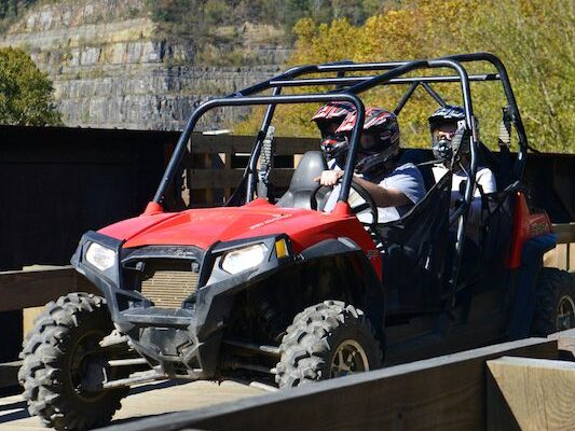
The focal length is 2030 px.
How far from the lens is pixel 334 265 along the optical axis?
10.2 m

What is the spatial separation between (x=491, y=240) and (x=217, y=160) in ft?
21.3

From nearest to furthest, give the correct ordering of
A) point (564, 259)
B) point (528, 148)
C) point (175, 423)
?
point (175, 423) → point (528, 148) → point (564, 259)

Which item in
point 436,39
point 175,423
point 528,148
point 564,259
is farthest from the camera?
point 436,39

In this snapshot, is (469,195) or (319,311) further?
(469,195)

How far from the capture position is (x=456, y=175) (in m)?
13.1

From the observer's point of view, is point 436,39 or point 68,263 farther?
point 436,39

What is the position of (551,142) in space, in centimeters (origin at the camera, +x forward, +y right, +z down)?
(5282, 686, -189)

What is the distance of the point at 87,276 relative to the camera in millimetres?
9947

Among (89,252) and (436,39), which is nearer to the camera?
(89,252)

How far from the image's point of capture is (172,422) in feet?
14.6

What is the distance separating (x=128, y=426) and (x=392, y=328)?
669 cm

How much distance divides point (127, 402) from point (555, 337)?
5.56 meters

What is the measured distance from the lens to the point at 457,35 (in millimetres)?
68503

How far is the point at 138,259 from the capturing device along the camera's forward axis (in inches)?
380

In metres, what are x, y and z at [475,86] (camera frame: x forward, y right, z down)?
(54.15, 4.99, -3.43)

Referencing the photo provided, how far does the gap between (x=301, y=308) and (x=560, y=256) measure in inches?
603

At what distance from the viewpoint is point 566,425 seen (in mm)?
6069

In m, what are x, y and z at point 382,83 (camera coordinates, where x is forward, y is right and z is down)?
(11.25, 0.52, -0.73)

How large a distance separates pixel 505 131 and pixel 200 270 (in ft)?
16.3

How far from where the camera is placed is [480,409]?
6160 mm

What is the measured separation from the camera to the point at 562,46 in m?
52.2

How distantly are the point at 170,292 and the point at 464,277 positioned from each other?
3030 millimetres
